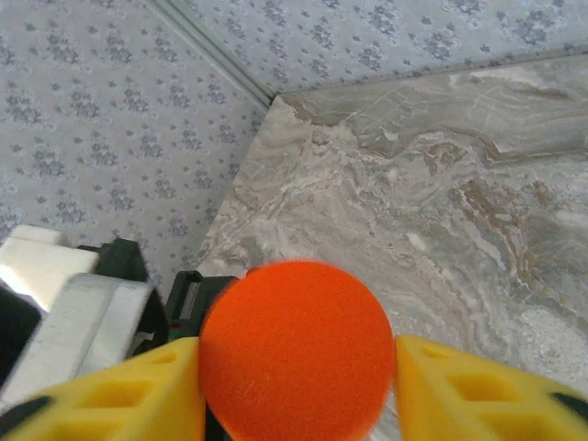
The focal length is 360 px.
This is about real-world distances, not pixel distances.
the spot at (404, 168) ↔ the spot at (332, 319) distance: 44.1 cm
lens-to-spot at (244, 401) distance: 7.7 cm
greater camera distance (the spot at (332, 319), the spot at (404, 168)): The spot at (404, 168)
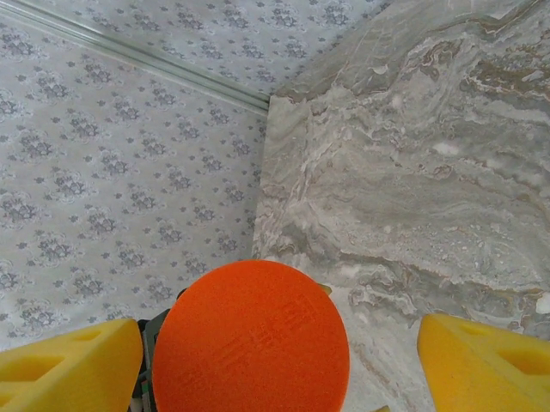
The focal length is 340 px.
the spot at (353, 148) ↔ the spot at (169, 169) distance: 40.1 cm
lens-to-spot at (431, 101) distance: 39.7 cm
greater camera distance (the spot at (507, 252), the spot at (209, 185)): The spot at (209, 185)
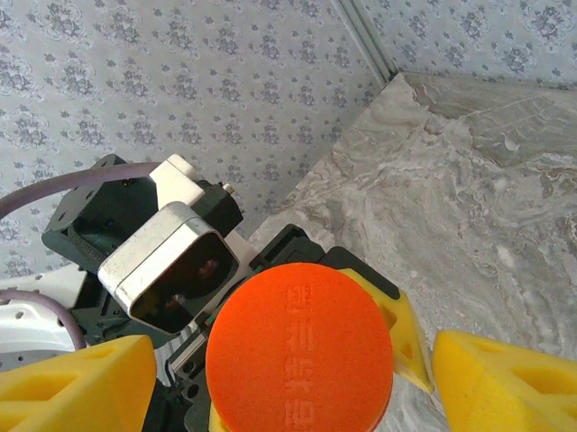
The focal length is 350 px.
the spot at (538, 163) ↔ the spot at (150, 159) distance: 64.1 cm
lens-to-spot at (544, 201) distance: 43.4 cm
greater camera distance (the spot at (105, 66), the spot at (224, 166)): The spot at (224, 166)
